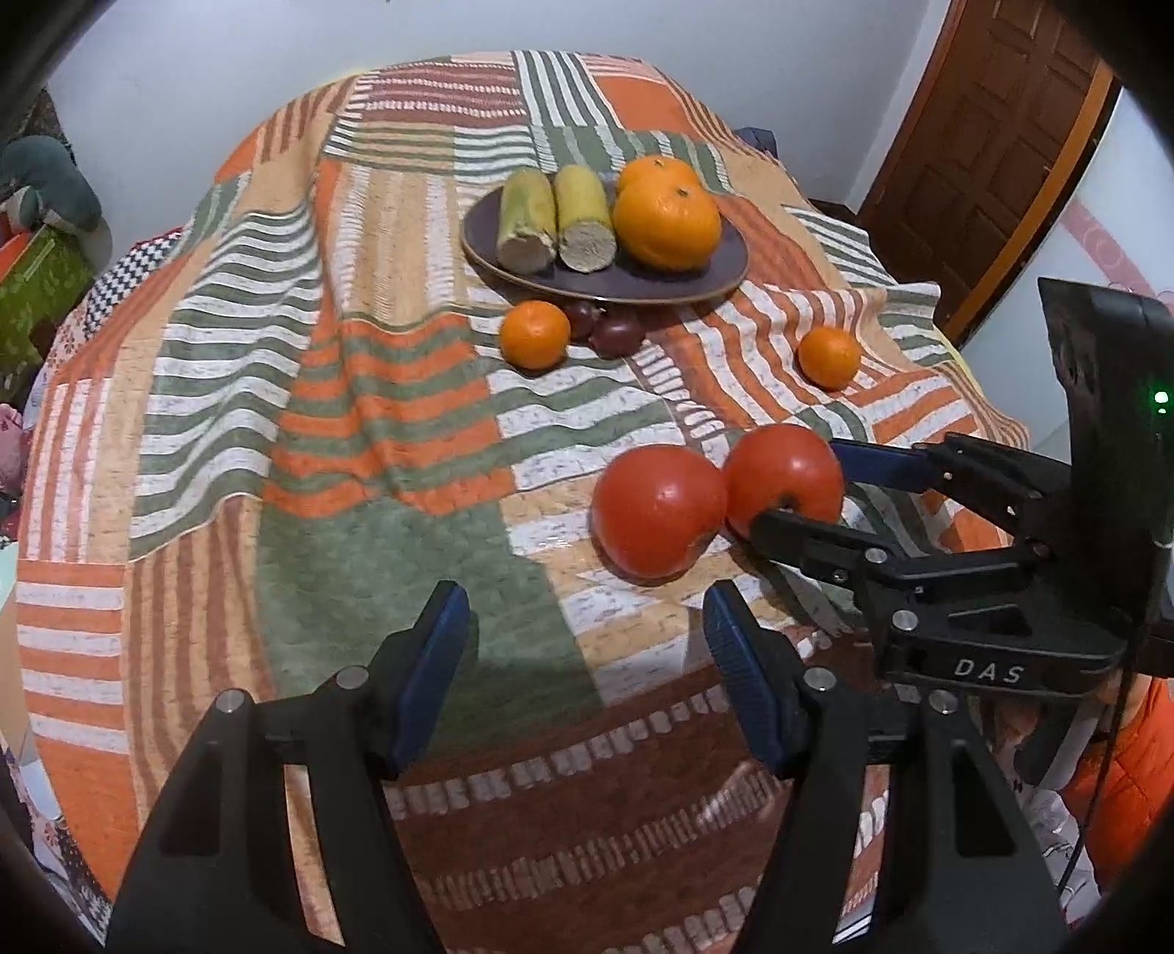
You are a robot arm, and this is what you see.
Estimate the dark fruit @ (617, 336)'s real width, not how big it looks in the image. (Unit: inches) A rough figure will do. 1 inch, roughly.
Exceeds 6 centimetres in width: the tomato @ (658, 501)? no
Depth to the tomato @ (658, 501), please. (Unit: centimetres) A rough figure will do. Approximately 14 centimetres.
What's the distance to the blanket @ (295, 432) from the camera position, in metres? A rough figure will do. 0.18 metres, roughly.
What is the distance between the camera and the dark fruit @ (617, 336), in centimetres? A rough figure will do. Estimated at 22 centimetres.
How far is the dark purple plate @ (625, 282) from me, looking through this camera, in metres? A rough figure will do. About 0.25 metres from the camera.
